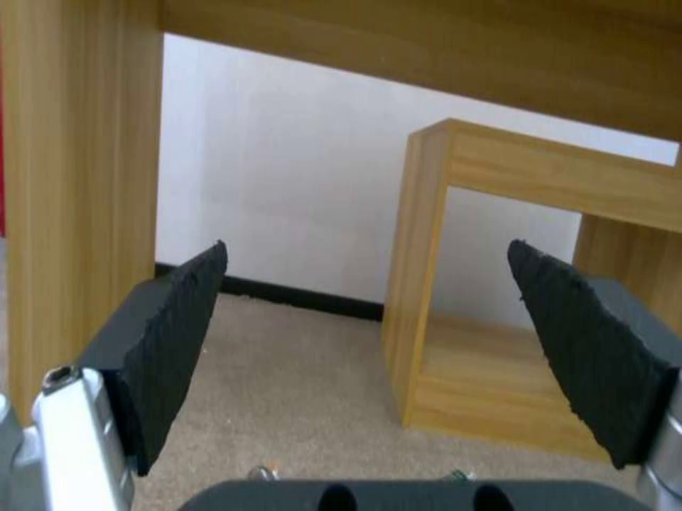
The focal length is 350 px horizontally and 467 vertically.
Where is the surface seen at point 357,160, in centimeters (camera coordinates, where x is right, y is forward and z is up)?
(5.3, 111.2, 23.3)

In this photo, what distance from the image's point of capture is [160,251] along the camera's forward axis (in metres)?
1.168

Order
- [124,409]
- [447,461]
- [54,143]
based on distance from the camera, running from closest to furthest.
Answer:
1. [124,409]
2. [54,143]
3. [447,461]

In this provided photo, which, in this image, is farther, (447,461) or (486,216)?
(486,216)

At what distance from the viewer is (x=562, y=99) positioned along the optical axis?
2.607 ft

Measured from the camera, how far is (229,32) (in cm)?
79.7

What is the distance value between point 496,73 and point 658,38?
35.2cm

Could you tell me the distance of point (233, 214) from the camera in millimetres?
1146

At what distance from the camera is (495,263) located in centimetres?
114.0

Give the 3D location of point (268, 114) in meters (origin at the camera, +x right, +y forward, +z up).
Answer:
(-0.230, 1.093, 0.339)

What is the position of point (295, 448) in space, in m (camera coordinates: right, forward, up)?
(-0.080, 0.600, -0.251)

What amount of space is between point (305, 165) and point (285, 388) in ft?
1.875

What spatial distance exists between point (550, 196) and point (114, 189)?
0.837 metres

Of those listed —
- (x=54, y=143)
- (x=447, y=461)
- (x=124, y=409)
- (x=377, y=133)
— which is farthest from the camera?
(x=377, y=133)

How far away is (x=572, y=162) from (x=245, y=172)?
893 mm

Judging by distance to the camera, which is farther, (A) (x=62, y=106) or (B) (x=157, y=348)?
(A) (x=62, y=106)

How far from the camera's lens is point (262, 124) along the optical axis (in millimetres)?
1098

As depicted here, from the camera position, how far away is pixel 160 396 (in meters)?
0.084

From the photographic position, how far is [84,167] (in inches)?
23.40

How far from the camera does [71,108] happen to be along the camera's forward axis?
1.794 feet

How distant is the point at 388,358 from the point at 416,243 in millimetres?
272

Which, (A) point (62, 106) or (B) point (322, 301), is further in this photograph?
(B) point (322, 301)

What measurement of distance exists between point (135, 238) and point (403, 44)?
70.1 cm
